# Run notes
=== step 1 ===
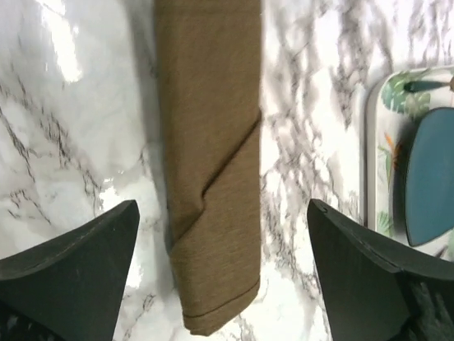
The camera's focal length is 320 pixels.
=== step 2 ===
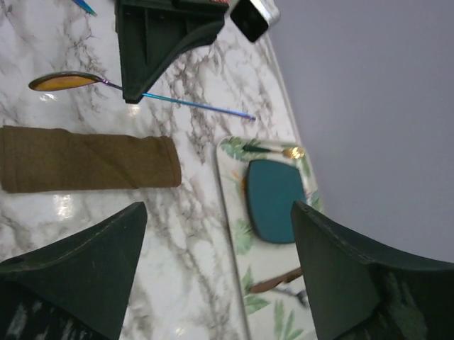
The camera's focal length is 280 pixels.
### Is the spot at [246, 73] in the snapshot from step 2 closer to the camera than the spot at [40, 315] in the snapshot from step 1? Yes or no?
no

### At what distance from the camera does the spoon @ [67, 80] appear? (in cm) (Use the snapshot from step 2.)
around 24.1 centimeters

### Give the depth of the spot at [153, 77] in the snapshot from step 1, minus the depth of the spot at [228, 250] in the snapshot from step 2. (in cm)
-29.9 centimeters

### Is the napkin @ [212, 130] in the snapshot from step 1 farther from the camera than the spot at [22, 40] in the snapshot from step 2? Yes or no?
no

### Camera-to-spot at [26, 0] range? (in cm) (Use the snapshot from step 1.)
around 18.1 centimeters

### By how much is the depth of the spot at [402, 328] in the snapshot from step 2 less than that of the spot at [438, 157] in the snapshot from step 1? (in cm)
36.4 centimeters

